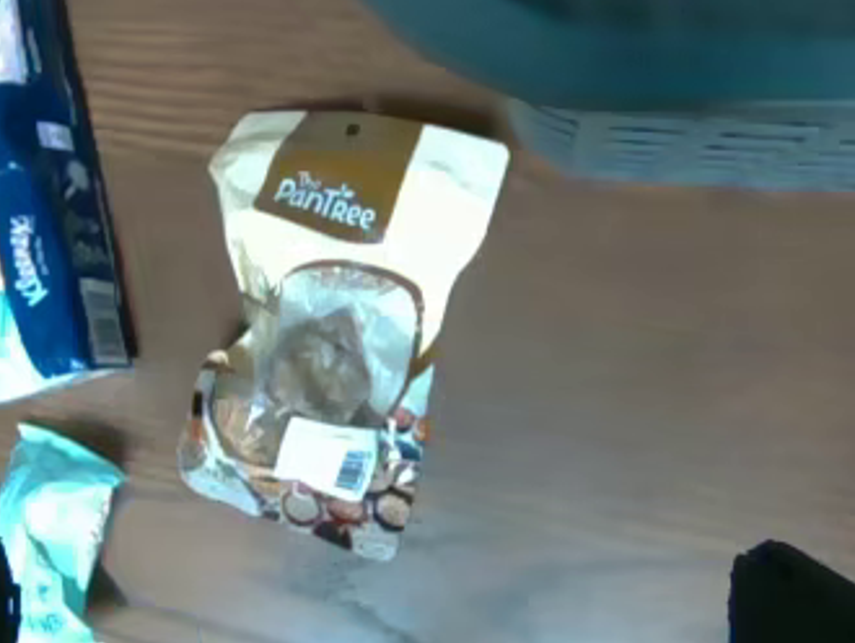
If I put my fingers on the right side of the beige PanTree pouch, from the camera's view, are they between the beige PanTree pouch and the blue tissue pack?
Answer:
No
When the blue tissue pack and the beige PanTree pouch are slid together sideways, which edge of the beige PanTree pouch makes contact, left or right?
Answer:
Left
